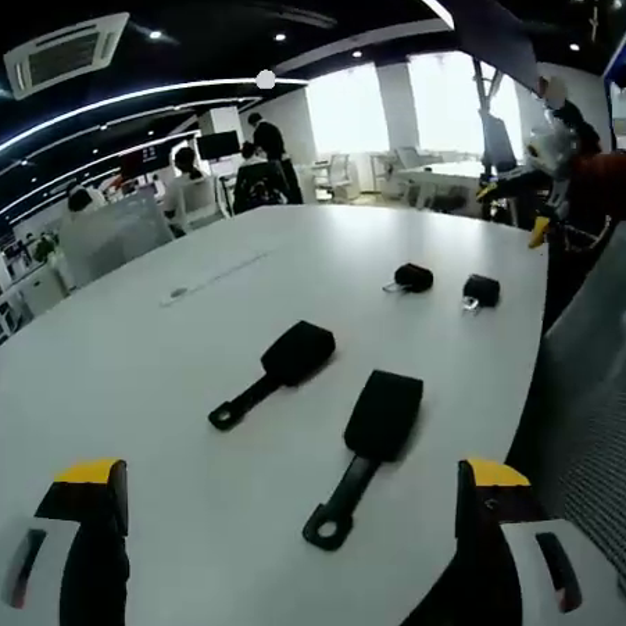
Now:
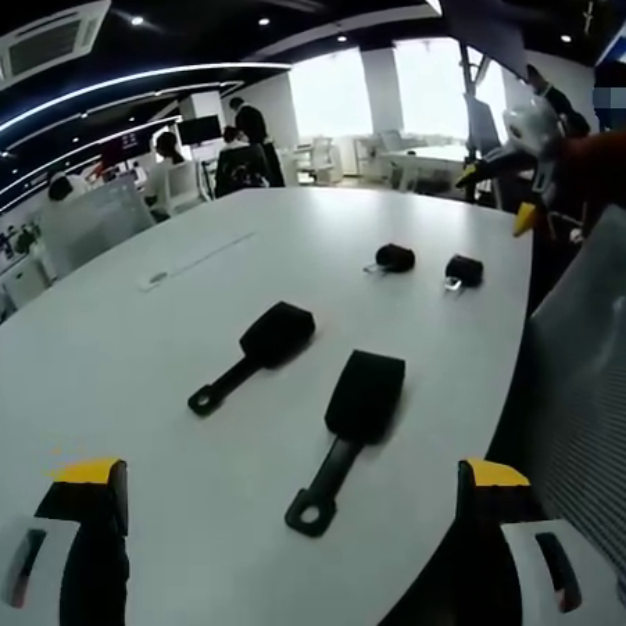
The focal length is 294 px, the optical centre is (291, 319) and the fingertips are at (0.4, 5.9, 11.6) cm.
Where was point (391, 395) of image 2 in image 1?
[409, 414]
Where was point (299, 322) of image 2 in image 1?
[319, 341]
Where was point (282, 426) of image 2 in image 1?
[302, 443]
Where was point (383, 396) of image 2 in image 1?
[401, 415]
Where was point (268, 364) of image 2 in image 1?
[289, 382]
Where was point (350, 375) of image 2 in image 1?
[369, 395]
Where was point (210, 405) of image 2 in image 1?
[230, 421]
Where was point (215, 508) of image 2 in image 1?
[233, 520]
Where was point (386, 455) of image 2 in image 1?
[403, 472]
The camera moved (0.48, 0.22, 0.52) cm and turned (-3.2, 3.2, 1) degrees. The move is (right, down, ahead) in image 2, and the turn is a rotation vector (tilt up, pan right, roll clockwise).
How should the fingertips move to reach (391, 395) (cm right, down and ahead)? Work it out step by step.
In image 1: (409, 414)
Lens distortion: too large to triangulate
Depth by eye ≈ 21.0 cm
Right of the camera ≈ 7.6 cm
Down from the camera ≈ 5.8 cm
From the fingertips = (right, down, depth) − fingertips = (7.6, 5.8, 21.0) − (0.4, 5.9, 11.6) = (7.2, -0.1, 9.4) cm
Between the fingers? no
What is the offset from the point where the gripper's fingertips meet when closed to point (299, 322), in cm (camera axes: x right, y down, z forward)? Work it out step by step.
In image 1: (319, 341)
Lens distortion: small
Corrected for the turn = (319, 341) rotated by (3.2, -3.2, -1) degrees = (303, 324)
Shift in x = 303 − 299 = 4 px, too small to triangulate
Depth by eye ≈ 30.4 cm
Right of the camera = (x − centre x) × depth / focal length = (299 − 291) × 30.4 / 294 = 0.8 cm
Down from the camera = (y − centre y) × depth / focal length = (322 − 319) × 30.4 / 294 = 0.3 cm
From the fingertips = (right, down, depth) − fingertips = (0.8, 0.3, 30.4) − (0.4, 5.9, 11.6) = (0.4, -5.6, 18.8) cm
Between the fingers? no
